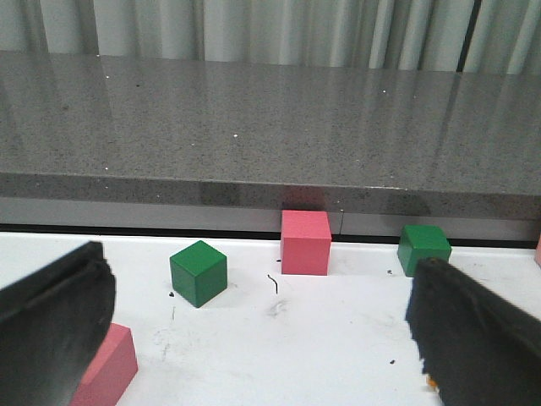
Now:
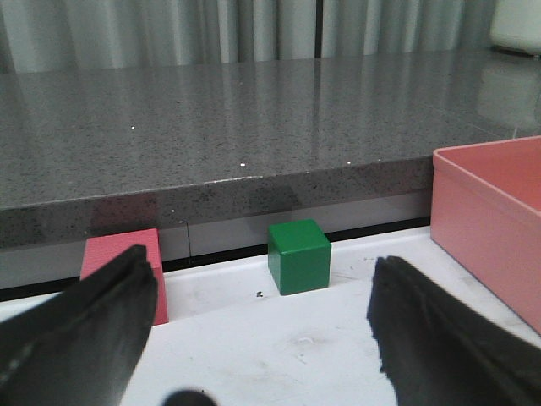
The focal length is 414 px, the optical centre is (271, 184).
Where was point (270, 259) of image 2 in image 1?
[400, 249]
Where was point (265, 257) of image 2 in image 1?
[396, 246]
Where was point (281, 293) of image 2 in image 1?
[406, 275]
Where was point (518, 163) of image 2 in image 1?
out of view
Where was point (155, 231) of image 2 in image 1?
[325, 213]
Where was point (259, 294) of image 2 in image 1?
[389, 272]
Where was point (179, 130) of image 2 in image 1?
[341, 137]
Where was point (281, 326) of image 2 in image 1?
[404, 296]
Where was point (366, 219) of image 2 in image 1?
[481, 234]
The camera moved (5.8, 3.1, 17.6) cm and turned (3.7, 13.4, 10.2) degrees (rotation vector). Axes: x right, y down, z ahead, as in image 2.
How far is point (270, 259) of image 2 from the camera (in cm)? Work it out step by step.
Same point in image 1: (400, 249)
Lens distortion: small
Corrected for the turn = (400, 249) rotated by (-3.7, -13.4, -10.2) degrees = (312, 258)
Disparity in x = 312 - 270 = 42 px
Pixels from centre = 312 - 271 = 41 px
Depth = (focal length * move right - pixels from centre * move ahead) / disparity = (414 * 5.8 - 41 * 17.6) / 42 = (2401.2 - 721.6) / 42 = 1679.6 / 42 = 40.0 cm
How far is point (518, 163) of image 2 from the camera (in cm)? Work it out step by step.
Same point in image 1: out of view, so can't triangulate
Depth by eye ≈ 46.7 cm
